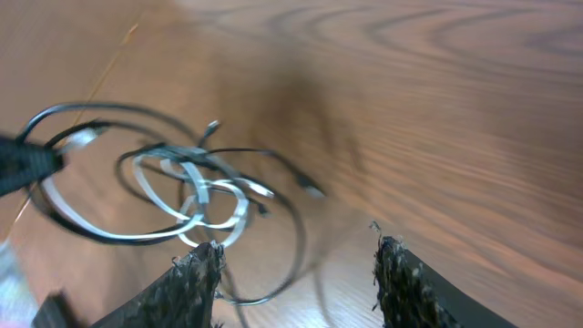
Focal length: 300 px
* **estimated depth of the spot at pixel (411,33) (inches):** 15.5
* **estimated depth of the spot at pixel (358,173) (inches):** 14.2
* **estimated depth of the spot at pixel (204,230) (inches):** 17.6
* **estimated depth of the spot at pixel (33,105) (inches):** 28.9
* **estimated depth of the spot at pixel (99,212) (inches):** 23.6
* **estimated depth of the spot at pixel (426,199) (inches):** 12.3
